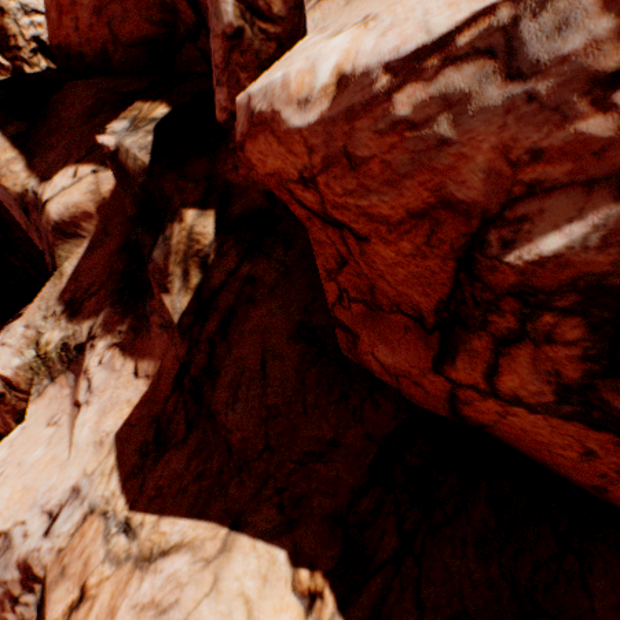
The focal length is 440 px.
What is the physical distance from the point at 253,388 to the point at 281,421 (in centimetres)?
112

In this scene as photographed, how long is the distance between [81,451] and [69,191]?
395 inches

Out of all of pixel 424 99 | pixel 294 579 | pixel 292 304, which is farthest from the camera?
pixel 292 304

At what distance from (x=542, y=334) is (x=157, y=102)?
45.9ft

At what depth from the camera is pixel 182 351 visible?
1214 cm

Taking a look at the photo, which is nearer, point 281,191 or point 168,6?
point 281,191

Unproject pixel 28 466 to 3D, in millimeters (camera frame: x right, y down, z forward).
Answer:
(-8118, 4544, 13813)

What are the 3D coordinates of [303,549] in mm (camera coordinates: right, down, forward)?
(-86, 4408, 8255)

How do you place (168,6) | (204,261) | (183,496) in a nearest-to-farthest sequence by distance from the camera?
(183,496) → (204,261) → (168,6)

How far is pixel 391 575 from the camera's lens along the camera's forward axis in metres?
7.50

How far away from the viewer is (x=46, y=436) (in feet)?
48.8

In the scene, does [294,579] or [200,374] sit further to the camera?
[200,374]

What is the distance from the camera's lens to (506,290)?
543 cm

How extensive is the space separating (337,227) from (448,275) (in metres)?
2.49

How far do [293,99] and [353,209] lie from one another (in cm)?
180

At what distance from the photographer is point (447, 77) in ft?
16.8

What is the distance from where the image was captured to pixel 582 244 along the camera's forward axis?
462 cm

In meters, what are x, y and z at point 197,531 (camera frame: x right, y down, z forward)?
(-2.21, 4.44, 9.20)

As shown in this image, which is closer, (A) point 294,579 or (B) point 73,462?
(A) point 294,579

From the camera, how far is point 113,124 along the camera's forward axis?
581 inches

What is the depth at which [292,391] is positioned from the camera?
1019 cm

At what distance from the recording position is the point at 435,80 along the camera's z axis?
5.17 metres

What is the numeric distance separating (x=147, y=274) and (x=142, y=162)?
3336mm
